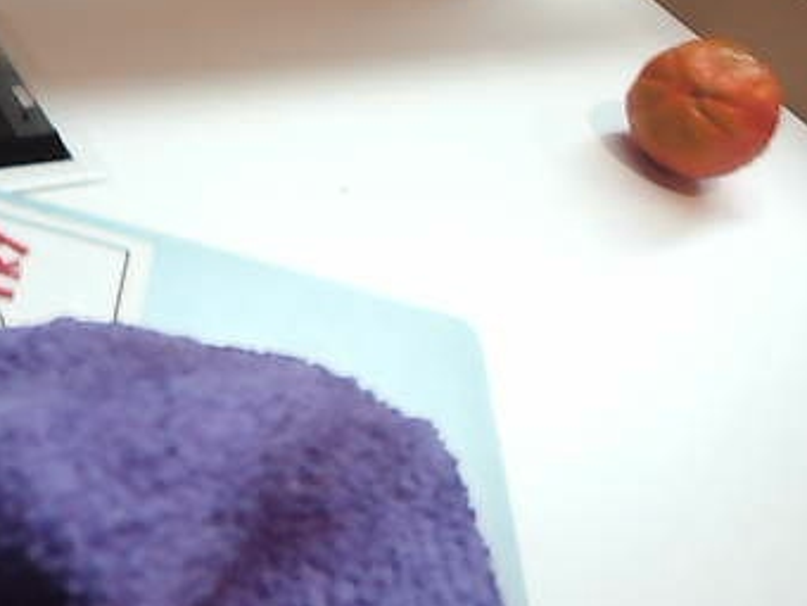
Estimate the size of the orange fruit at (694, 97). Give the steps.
Real size ~ 7.3 cm
Edges: (654, 57), (753, 156)
Size in the image = sqrt((753 - 654)**2 + (156 - 57)**2) = 140 px
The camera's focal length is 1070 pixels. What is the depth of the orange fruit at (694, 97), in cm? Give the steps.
Depth = focal length * real size / size in the image = 1070 * 7.3 / 140 = 55.8 cm
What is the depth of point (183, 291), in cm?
37.9
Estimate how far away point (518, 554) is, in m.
0.34
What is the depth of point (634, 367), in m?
0.46
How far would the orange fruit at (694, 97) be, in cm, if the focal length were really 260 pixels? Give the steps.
Depth = focal length * real size / size in the image = 260 * 7.3 / 140 = 13.6 cm
